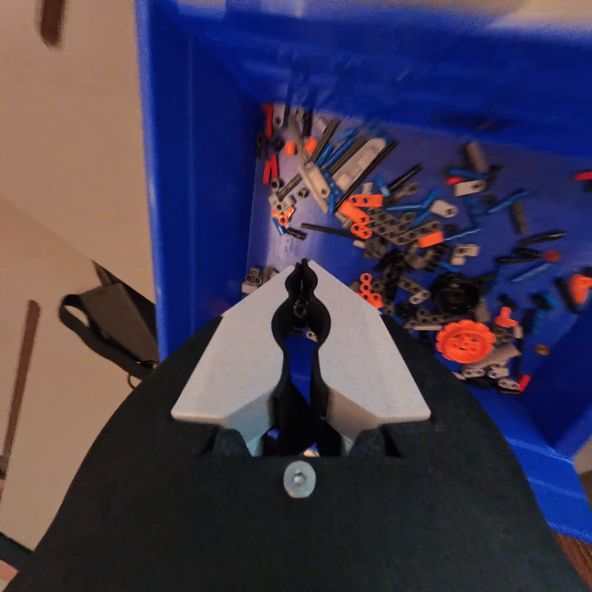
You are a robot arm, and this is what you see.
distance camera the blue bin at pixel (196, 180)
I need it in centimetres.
14.9 cm
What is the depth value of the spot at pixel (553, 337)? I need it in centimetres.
20.6 cm
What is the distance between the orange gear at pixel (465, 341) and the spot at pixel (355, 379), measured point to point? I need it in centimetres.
18.5 cm
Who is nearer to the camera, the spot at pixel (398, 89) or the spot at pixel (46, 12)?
the spot at pixel (398, 89)
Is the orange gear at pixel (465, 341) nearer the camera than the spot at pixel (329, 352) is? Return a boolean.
false
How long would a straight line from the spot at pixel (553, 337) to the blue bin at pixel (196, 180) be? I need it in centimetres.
27.9 cm
